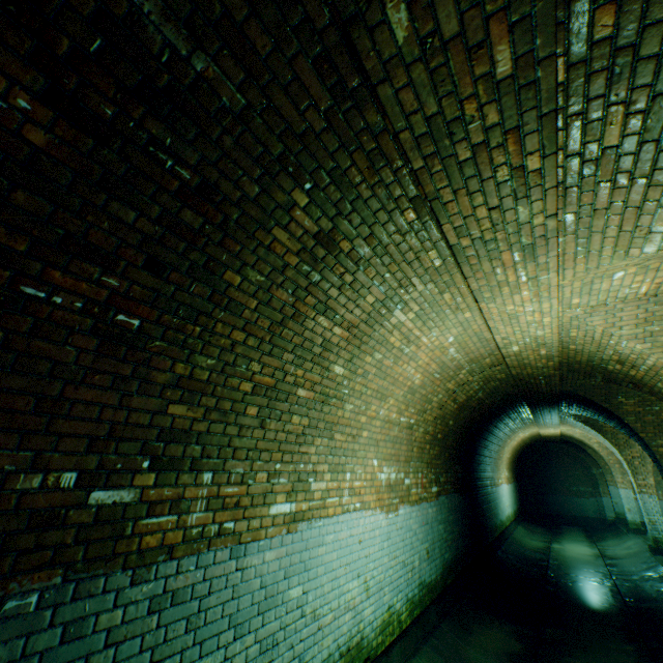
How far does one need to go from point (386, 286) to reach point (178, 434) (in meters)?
2.29

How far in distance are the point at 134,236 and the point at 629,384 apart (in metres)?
7.78

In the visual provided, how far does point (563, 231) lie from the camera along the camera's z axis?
2885 mm

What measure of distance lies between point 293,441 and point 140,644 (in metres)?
1.77

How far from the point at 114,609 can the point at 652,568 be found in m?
14.5

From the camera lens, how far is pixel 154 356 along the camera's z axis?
86.2 inches

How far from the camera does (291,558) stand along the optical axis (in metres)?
3.20

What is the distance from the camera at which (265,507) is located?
3.01 m

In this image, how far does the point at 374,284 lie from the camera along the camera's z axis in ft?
10.8

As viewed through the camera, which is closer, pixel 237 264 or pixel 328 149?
pixel 328 149

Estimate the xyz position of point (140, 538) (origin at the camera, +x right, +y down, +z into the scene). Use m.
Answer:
(-1.21, 1.31, 2.10)

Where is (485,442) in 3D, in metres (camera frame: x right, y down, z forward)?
(5.33, 3.86, 11.48)

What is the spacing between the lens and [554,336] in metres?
4.83

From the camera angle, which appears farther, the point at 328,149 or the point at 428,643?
the point at 428,643

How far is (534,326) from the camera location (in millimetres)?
4535

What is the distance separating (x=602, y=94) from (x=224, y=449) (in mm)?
3366

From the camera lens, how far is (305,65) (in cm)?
170

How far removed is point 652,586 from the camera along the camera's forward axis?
340 inches

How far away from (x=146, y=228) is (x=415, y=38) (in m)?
1.68

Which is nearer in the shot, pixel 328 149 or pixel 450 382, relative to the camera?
pixel 328 149

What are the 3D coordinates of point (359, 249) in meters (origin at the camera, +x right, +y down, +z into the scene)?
(0.25, -0.71, 2.86)

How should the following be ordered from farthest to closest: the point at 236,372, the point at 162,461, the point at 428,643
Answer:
the point at 428,643 → the point at 236,372 → the point at 162,461

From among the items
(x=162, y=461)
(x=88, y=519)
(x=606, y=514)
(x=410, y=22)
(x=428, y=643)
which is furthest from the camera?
(x=606, y=514)
